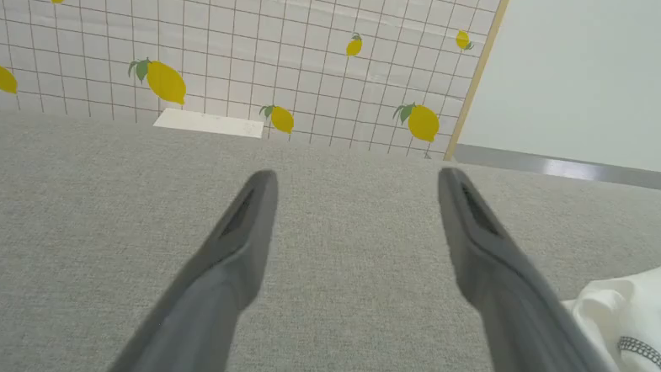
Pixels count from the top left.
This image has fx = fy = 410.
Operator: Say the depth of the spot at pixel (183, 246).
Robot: Roughly 30.0 centimetres.
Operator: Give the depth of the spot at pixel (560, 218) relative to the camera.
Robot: It's about 41.9 centimetres away.
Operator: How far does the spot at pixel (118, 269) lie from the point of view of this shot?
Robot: 27.3 centimetres.
